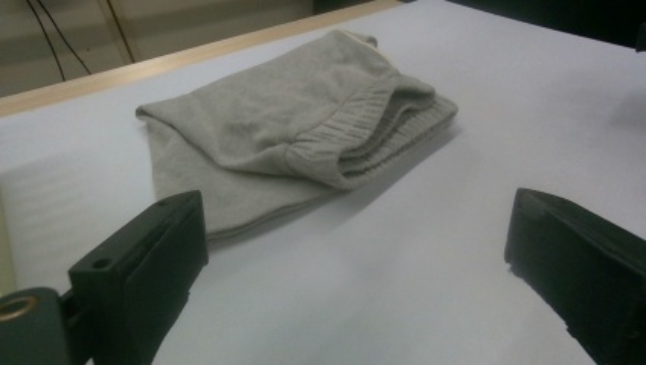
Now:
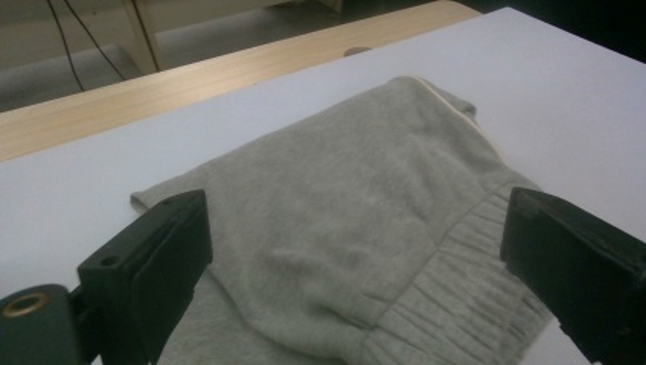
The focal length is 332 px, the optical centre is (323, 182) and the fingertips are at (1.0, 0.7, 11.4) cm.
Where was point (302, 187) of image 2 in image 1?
[255, 96]
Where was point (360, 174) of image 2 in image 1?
[296, 87]
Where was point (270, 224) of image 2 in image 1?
[232, 113]
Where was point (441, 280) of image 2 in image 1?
[339, 119]
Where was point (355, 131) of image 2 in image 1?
[295, 66]
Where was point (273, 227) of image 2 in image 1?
[234, 114]
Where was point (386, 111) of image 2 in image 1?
[317, 53]
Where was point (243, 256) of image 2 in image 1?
[214, 134]
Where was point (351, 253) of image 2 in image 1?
[285, 118]
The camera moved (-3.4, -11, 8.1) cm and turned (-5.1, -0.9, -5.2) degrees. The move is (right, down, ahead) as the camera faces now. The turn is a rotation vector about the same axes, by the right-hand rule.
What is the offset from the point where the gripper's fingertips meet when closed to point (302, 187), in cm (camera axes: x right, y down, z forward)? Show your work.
Same point in image 1: (255, 96)
Lens distortion: small
Corrected for the turn = (255, 96) rotated by (5.1, 0.9, 5.2) degrees = (268, 58)
Shift in y = 58 - 187 = -129 px
Pixels from centre = 58 - 182 = -124 px
Depth = (focal length * move down - pixels from centre * move ahead) / shift = (332 * (-11) - (-124) * 8.1) / (-129) = (-3652 - (-1004.4)) / (-129) = -2647.6 / (-129) = 20.5 cm
Right of the camera = (x - centre x) * depth / focal length = (302 - 323) * 20.5 / 332 = -1.3 cm
Down from the camera = (y - centre y) * depth / focal length = (187 - 182) * 20.5 / 332 = 0.3 cm
From the fingertips = (right, down, depth) - fingertips = (-1.3, 0.3, 20.5) - (1.0, 0.7, 11.4) = (-2.3, -0.4, 9.1) cm
If I closed now, would that point be between the fingertips? no
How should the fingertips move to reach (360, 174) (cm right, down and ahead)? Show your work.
Same point in image 1: (296, 87)
Lens distortion: small
Corrected for the turn = (296, 87) rotated by (5.1, 0.9, 5.2) degrees = (311, 52)
Shift in y = 52 - 174 = -122 px
Pixels from centre = 52 - 182 = -130 px
Depth = (focal length * move down - pixels from centre * move ahead) / shift = (332 * (-11) - (-130) * 8.1) / (-122) = (-3652 - (-1053)) / (-122) = -2599 / (-122) = 21.3 cm
Right of the camera = (x - centre x) * depth / focal length = (360 - 323) * 21.3 / 332 = 2.4 cm
Down from the camera = (y - centre y) * depth / focal length = (174 - 182) * 21.3 / 332 = -0.5 cm
From the fingertips = (right, down, depth) - fingertips = (2.4, -0.5, 21.3) - (1.0, 0.7, 11.4) = (1.4, -1.2, 9.9) cm
If I closed now, would that point be between the fingertips? no
